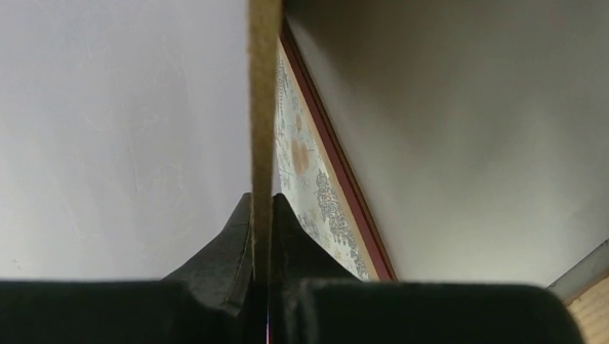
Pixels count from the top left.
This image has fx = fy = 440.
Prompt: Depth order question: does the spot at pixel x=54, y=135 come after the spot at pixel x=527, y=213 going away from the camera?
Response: yes

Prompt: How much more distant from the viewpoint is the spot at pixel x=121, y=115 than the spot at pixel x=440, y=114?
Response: 408 millimeters

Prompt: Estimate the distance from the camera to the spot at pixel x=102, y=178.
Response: 642 millimeters

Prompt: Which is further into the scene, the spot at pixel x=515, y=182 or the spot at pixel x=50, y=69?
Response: the spot at pixel x=50, y=69

